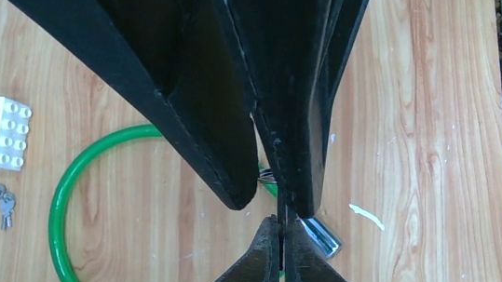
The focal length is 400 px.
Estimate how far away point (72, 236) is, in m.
0.37
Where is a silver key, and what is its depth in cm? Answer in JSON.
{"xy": [7, 200], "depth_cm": 38.1}
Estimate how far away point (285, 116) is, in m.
0.07
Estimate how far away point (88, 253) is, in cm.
36.4
